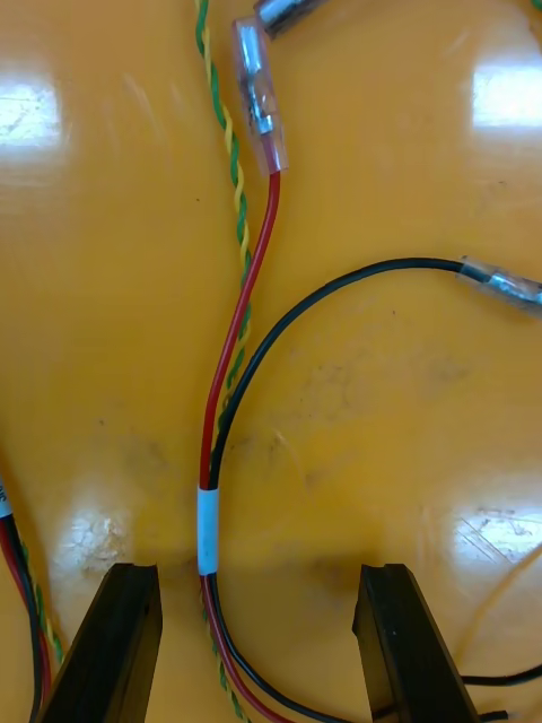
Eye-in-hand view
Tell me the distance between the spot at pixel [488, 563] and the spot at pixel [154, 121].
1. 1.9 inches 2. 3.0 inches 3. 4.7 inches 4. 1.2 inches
3. 4.7 inches

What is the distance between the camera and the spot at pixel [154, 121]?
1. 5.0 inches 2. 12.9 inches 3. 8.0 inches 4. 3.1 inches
4. 3.1 inches

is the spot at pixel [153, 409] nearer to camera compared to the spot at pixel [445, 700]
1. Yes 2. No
2. No

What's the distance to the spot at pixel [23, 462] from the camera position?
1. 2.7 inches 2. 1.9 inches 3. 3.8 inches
3. 3.8 inches

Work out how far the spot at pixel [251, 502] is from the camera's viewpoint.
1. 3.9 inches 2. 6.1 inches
1. 3.9 inches

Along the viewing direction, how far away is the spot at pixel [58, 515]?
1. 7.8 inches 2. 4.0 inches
2. 4.0 inches

